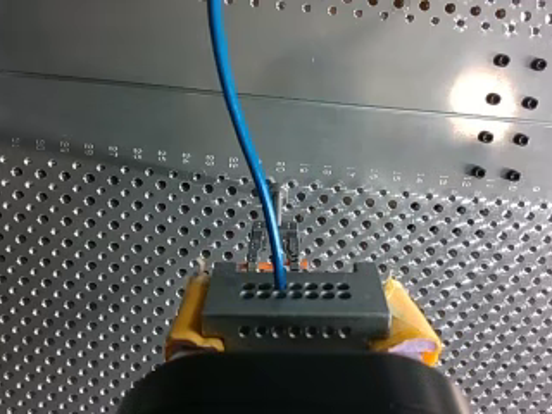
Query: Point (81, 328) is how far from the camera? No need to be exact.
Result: Around 48 cm.
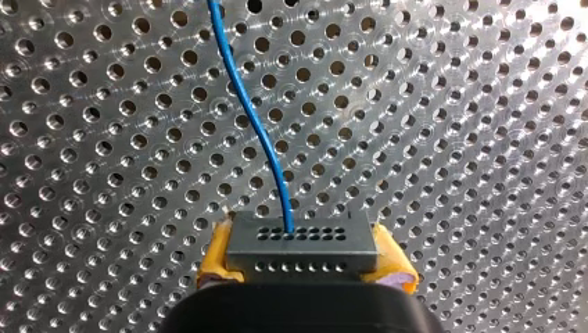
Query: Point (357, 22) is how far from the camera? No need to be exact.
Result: Around 23 cm.
